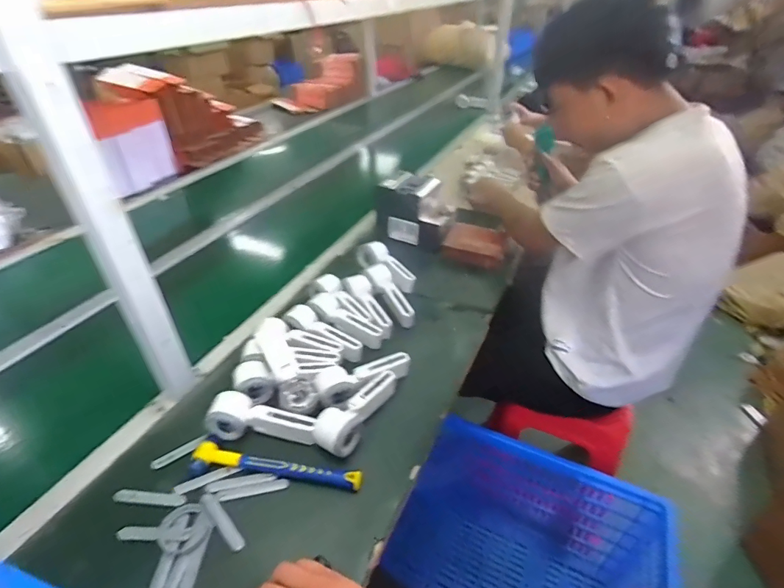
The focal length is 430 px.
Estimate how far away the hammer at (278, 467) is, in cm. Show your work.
Edge pixels: (194, 449), (362, 483)
True span parallel to the image plane: about 24.5 cm
Apparent span = sqrt((362 - 194)^2 + (483 - 449)^2) = 171 px
Depth = focal length * true span / apparent span = 430 * 24.5 / 171 = 61.6 cm
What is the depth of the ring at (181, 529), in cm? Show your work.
Edge pixels: (157, 544), (208, 515)
True span parallel to the image plane: about 7.6 cm
Apparent span = sqrt((208 - 157)^2 + (544 - 515)^2) = 59 px
Depth = focal length * true span / apparent span = 430 * 7.6 / 59 = 55.4 cm
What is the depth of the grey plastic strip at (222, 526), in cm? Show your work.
Edge pixels: (204, 493), (240, 550)
True span parallel to the image plane: about 8.9 cm
Apparent span = sqrt((240 - 204)^2 + (550 - 493)^2) = 67 px
Depth = focal length * true span / apparent span = 430 * 8.9 / 67 = 57.1 cm
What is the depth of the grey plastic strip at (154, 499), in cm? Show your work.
Edge pixels: (113, 495), (186, 501)
True span parallel to the image plane: about 10.1 cm
Apparent span = sqrt((186 - 113)^2 + (501 - 495)^2) = 73 px
Depth = focal length * true span / apparent span = 430 * 10.1 / 73 = 59.5 cm
